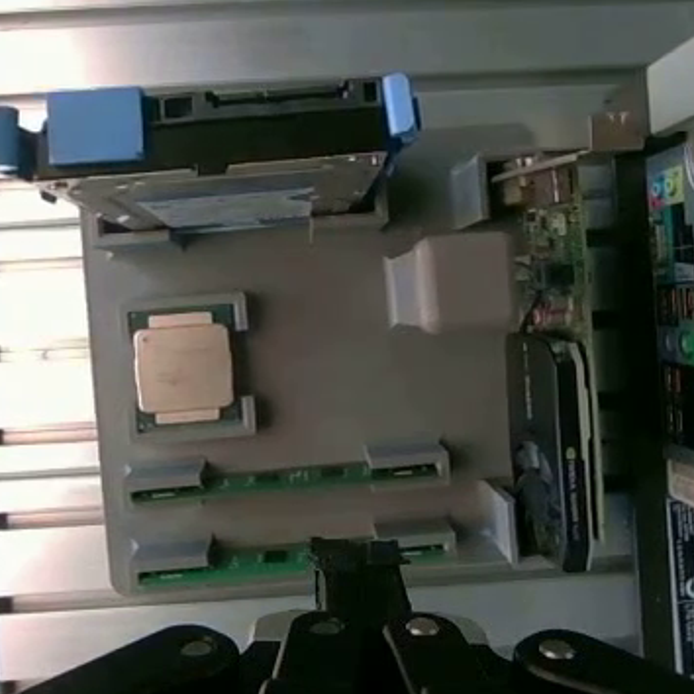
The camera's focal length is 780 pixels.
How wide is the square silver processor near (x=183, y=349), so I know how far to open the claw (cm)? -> around 4.3 cm
